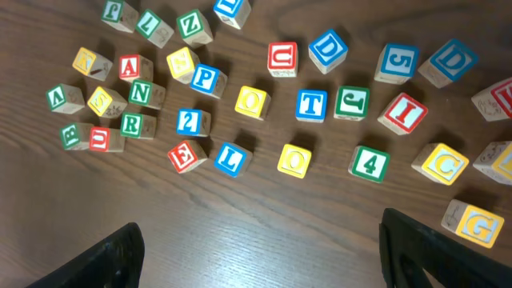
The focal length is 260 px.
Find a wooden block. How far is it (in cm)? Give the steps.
Position in the image: (404, 113)
Edges: (390, 104), (416, 126)
Apparent size = sqrt((416 - 390)^2 + (126 - 104)^2) = 34 px
Physical size ≈ 3.2 cm
Distance = focal length * physical size / apparent size = 260 * 3.2 / 34 = 24.5 cm
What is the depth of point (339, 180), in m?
0.292
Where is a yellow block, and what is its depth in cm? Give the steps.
Position in the image: (296, 156)
Edges: (289, 175), (299, 147)
Apparent size = sqrt((299 - 289)^2 + (175 - 147)^2) = 30 px
Physical size ≈ 3.0 cm
Distance = focal length * physical size / apparent size = 260 * 3.0 / 30 = 26.0 cm
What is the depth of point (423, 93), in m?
0.274
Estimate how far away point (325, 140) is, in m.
0.297
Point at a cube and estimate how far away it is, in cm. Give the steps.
Position in the image: (328, 47)
Edges: (318, 38), (338, 64)
Apparent size = sqrt((338 - 318)^2 + (64 - 38)^2) = 33 px
Physical size ≈ 3.4 cm
Distance = focal length * physical size / apparent size = 260 * 3.4 / 33 = 26.8 cm
